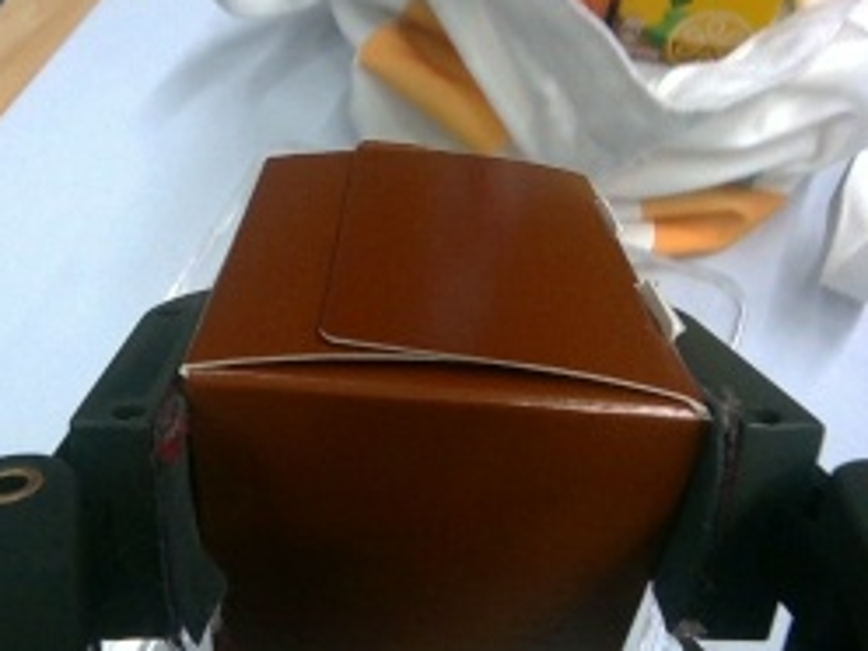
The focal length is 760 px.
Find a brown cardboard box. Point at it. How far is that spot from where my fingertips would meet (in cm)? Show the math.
Where the fingertips would meet: at (407, 340), depth ≈ 11.2 cm
Brown cardboard box: at (449, 414), depth ≈ 7.5 cm
Forward = object depth - fingertip depth = 7.5 - 11.2 = -3.7 cm
Right of the fingertips ≈ 0.1 cm
Down from the fingertips ≈ 0.7 cm
Distance = √(forward² + right² + down²) = √((-3.7)² + 0.1² + 0.7²) = 3.8 cm
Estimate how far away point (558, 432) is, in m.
0.08
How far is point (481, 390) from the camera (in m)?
0.07
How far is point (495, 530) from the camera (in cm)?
8.3
